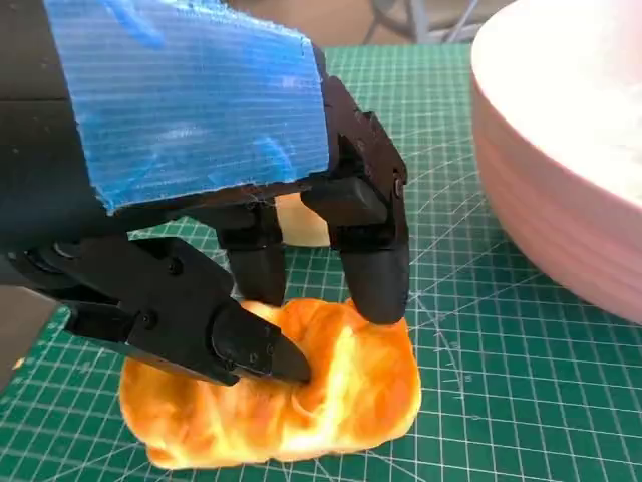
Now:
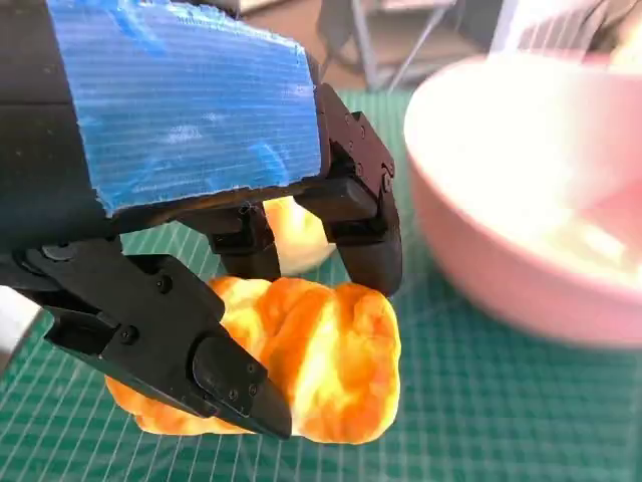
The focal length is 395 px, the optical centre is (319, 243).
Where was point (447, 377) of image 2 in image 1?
[522, 369]
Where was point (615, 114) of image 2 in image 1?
out of view
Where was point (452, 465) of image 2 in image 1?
[530, 480]
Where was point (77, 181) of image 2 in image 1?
on the gripper
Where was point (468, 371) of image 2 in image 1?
[548, 364]
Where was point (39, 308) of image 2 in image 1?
hidden
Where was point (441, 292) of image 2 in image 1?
[512, 269]
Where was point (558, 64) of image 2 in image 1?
out of view
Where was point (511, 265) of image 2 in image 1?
[629, 232]
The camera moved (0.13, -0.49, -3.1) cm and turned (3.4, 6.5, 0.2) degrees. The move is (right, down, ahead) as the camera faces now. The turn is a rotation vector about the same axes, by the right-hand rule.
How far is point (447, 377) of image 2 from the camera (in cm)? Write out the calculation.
Same point in image 1: (522, 369)
Lens distortion: small
Without the rotation = (522, 369) rotated by (-3.4, -6.5, -0.2) degrees = (472, 388)
Disparity in x = 472 - 447 = 25 px
Pixels from centre = 472 - 319 = 153 px
Depth = (focal length * move right - pixels from centre * move ahead) / disparity = (395 * 0.13 - 153 * (-3.1)) / 25 = (51.35 - (-474.3)) / 25 = 525.65 / 25 = 21.0 cm
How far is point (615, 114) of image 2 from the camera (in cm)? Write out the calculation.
Same point in image 1: out of view, so can't triangulate
Estimated depth ≈ 25.2 cm
